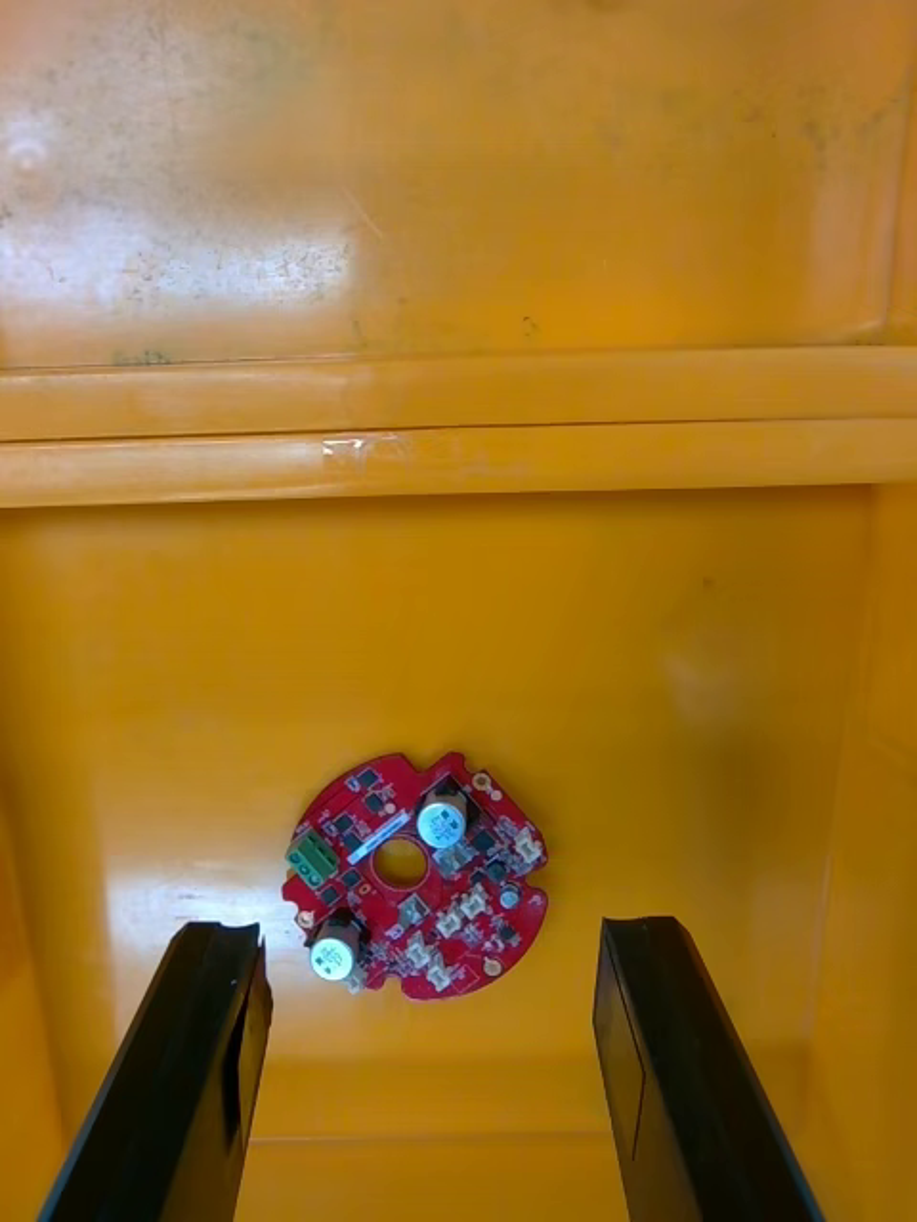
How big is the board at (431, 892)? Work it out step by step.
True size ≈ 9.1 cm
Edges: (328, 789), (509, 970)
Apparent size = √((509 - 328)² + (970 - 789)²) = 256 px
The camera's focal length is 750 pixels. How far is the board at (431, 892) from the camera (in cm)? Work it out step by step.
Depth = focal length · true size / apparent size = 750 · 9.1 / 256 = 26.7 cm
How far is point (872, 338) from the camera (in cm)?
22.5
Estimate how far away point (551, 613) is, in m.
0.25
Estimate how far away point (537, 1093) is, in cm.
29.6
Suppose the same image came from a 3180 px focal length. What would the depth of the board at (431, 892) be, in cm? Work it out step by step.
Depth = focal length · true size / apparent size = 3180 · 9.1 / 256 = 113.0 cm
